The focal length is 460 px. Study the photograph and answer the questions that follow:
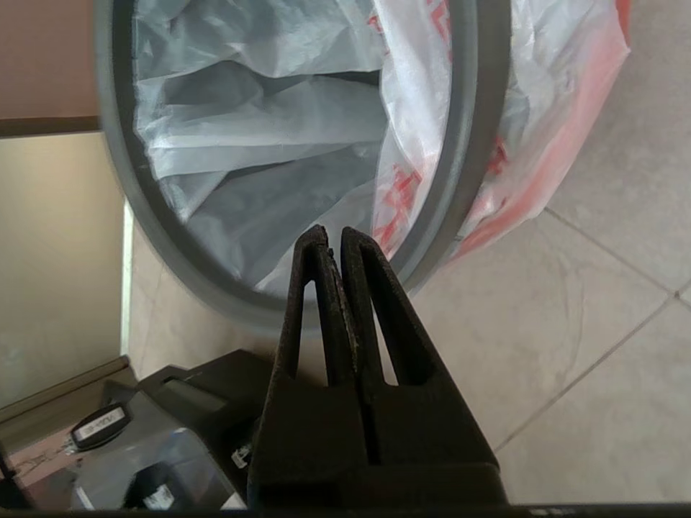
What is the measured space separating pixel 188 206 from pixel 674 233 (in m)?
0.352

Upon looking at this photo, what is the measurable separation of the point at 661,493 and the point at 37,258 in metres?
1.000

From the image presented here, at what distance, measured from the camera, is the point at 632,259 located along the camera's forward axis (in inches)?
15.11

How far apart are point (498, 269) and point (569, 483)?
0.221 meters

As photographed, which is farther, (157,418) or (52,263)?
(52,263)

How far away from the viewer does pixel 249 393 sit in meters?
0.509

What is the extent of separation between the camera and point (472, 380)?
1.662 ft

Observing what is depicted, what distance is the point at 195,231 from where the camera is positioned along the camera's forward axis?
0.304 m

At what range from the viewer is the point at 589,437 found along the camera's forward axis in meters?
0.445

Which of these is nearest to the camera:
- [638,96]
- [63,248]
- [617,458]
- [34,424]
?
[638,96]

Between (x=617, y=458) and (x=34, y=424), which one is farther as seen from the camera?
(x=34, y=424)

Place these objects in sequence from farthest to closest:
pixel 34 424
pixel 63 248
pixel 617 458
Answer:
pixel 34 424 > pixel 63 248 > pixel 617 458

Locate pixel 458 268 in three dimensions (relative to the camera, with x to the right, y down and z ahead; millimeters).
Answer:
(114, 10, 483)

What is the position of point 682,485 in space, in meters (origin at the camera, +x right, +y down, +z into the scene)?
(0.278, 0.189, 0.408)

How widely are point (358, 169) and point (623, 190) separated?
0.207 metres

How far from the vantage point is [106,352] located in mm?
1195

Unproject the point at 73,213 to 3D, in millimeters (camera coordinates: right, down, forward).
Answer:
(-519, -88, 841)

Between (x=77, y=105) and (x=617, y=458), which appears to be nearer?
(x=617, y=458)

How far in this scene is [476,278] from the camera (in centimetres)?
47.2

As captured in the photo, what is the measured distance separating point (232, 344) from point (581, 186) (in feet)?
1.888

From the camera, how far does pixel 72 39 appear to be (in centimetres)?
51.5

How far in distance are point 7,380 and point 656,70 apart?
4.206 feet

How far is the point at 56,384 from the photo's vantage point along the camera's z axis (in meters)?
1.135
